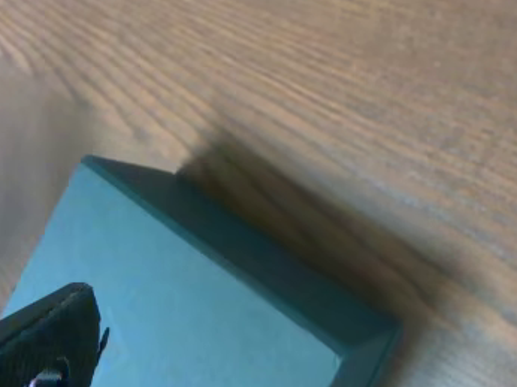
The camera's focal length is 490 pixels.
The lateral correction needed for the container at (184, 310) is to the left.
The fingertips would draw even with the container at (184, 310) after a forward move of eleven centimetres.
